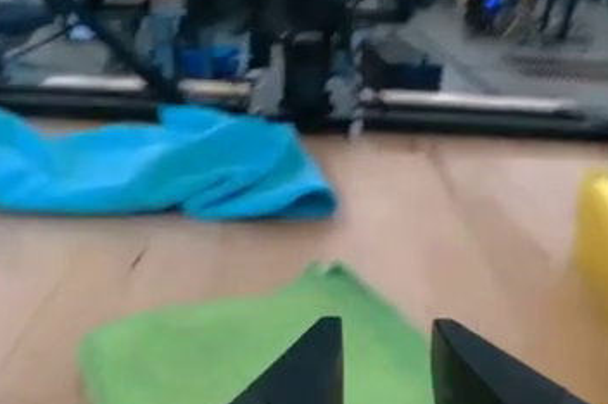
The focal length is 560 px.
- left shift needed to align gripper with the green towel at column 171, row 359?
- Yes
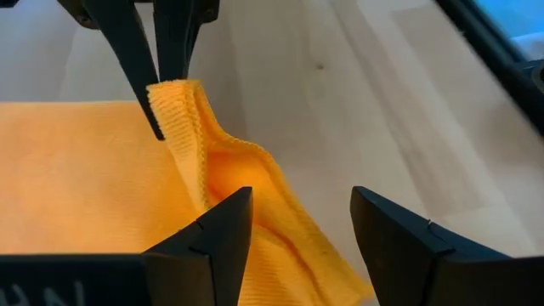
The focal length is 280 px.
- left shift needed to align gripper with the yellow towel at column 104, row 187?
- Yes
